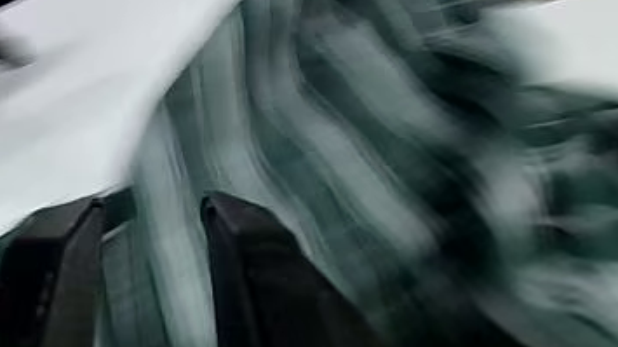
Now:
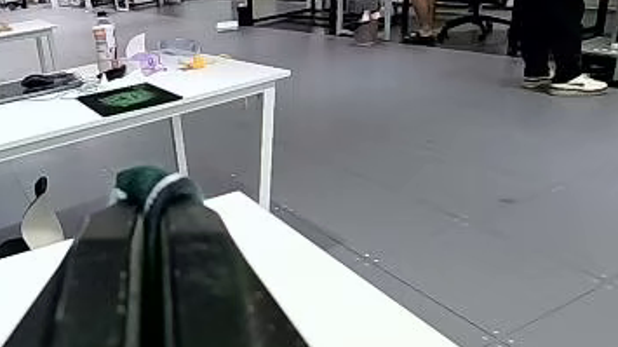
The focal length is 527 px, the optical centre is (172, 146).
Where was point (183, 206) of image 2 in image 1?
on the gripper
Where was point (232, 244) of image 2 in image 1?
on the gripper
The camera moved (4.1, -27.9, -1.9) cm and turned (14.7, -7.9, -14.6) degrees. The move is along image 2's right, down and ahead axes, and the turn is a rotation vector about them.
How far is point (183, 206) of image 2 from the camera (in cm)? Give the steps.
In image 1: it moves with the camera, so can't triangulate
Depth by eye ~ 9.0 cm
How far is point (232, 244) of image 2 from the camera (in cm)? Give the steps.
In image 1: it moves with the camera, so can't triangulate
Depth by eye ~ 8.0 cm
